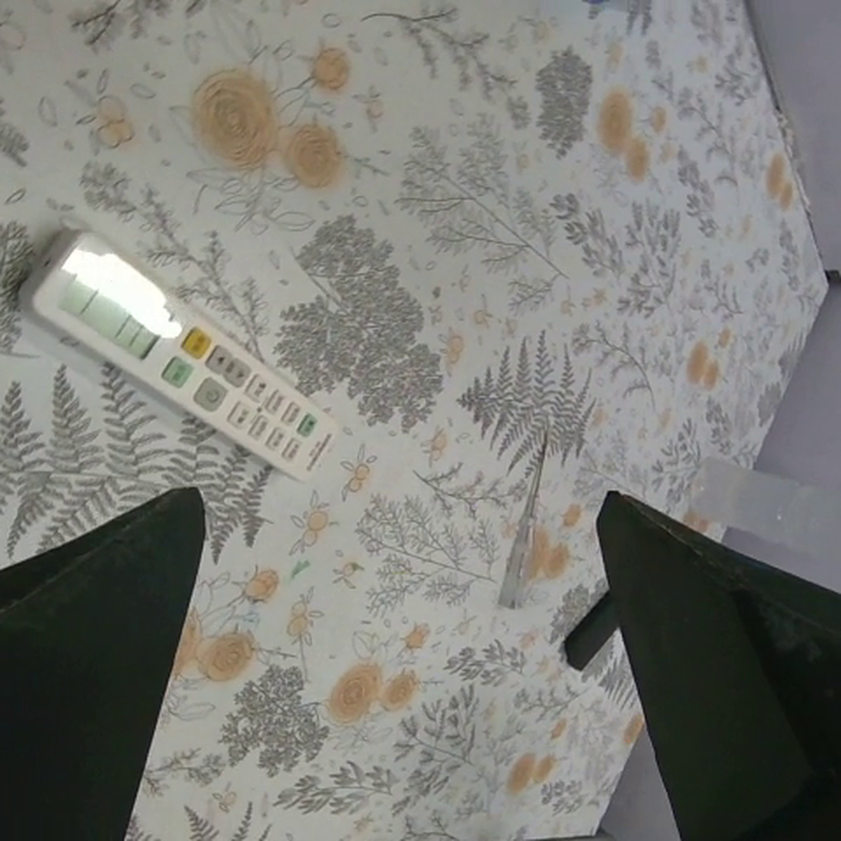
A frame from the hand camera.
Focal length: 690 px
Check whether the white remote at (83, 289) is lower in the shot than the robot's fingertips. No
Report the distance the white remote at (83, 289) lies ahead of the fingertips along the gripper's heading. 111 mm
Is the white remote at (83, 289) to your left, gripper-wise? Yes
